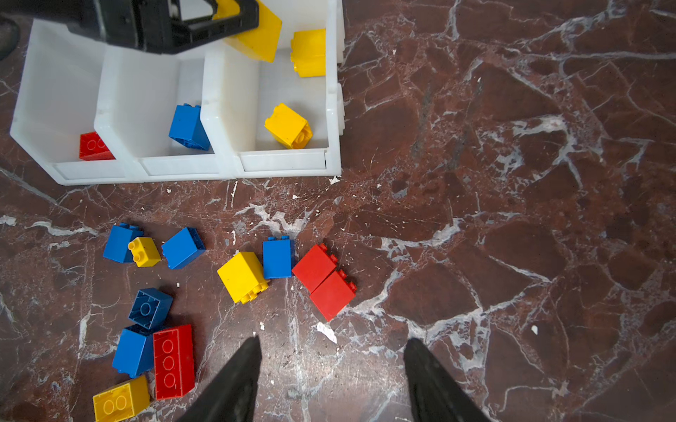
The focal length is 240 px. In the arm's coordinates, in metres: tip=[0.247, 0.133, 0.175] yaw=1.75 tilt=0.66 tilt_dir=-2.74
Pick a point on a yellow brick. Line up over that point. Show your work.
Yellow brick: at (123, 400)
Going straight down, the gripper lands at: (357, 292)
Error right in the picture ~ -0.255 m
Error up in the picture ~ -0.113 m
Picture right, in the arm's axes = (cos(yaw), sin(yaw)) = (cos(1.75), sin(1.75)) = (-0.178, 0.984)
Picture up, in the arm's axes = (-sin(yaw), cos(yaw)) = (-0.984, -0.178)
Move = error right * picture right + error up * picture up = -0.255 * (-0.178, 0.984) + (-0.113) * (-0.984, -0.178) = (0.157, -0.231) m
New position = tip + move = (0.247, 0.133) + (0.157, -0.231) = (0.404, -0.098) m
Length of the move = sqrt(0.157**2 + (-0.231)**2) = 0.279 m
Already lined up (within 0.02 m)? 0.279 >= 0.02, so no
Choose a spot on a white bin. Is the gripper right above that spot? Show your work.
White bin: at (74, 98)
Going straight down, the gripper lands at: (357, 292)
Error right in the picture ~ -0.366 m
Error up in the picture ~ 0.221 m
Picture right, in the arm's axes = (cos(yaw), sin(yaw)) = (cos(1.75), sin(1.75)) = (-0.178, 0.984)
Picture up, in the arm's axes = (-sin(yaw), cos(yaw)) = (-0.984, -0.178)
Move = error right * picture right + error up * picture up = -0.366 * (-0.178, 0.984) + 0.221 * (-0.984, -0.178) = (-0.152, -0.399) m
New position = tip + move = (0.247, 0.133) + (-0.152, -0.399) = (0.095, -0.266) m
Length of the move = sqrt((-0.152)**2 + (-0.399)**2) = 0.427 m
Lined up (within 0.02 m)? 0.427 >= 0.02, so no
